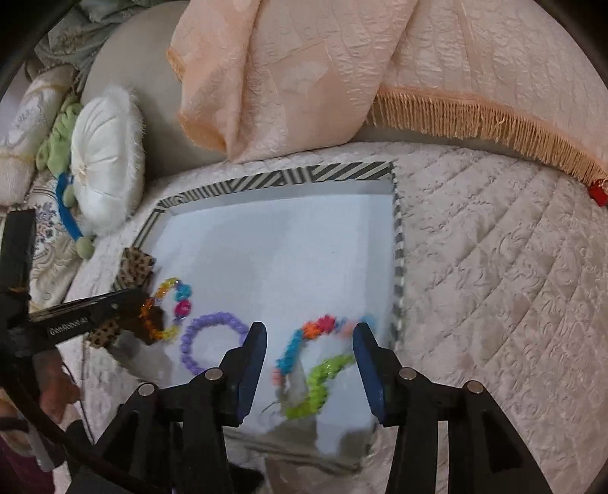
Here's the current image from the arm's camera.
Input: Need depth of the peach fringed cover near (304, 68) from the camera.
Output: about 198 mm
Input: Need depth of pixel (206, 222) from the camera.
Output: about 275 mm
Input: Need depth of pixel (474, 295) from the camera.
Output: about 136 mm
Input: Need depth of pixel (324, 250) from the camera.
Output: about 195 mm
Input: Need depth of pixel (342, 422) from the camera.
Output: about 123 mm
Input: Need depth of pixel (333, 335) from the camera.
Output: about 156 mm
